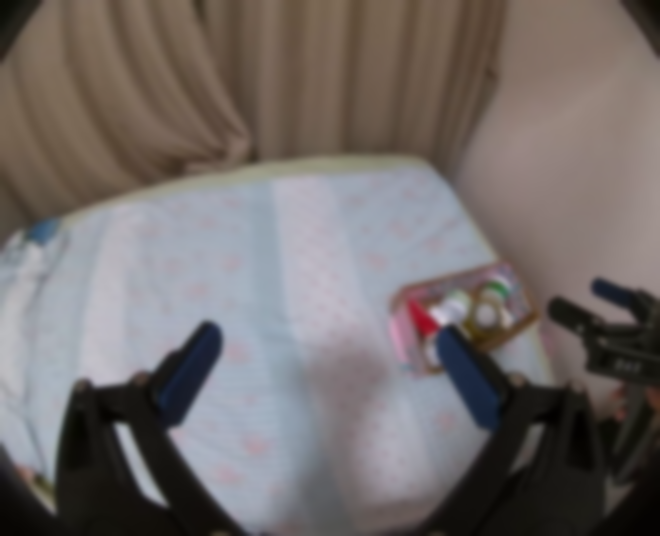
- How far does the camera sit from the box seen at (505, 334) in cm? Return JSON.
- {"value_cm": 42.3}
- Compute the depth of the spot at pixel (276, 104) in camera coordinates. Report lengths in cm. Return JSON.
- {"value_cm": 68.6}
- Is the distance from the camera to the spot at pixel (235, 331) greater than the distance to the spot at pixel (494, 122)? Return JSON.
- {"value": false}
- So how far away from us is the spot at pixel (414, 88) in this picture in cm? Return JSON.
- {"value_cm": 73.6}
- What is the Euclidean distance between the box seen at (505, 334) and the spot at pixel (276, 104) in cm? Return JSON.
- {"value_cm": 87.7}
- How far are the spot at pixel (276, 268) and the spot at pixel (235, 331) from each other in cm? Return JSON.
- {"value_cm": 17.0}
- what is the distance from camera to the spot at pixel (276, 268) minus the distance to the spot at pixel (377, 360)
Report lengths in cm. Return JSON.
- {"value_cm": 10.1}
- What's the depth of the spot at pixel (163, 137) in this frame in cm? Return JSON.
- {"value_cm": 64.0}
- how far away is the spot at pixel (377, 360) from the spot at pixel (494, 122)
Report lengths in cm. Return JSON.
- {"value_cm": 86.8}
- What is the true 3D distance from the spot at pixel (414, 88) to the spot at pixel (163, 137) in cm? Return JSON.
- {"value_cm": 88.2}
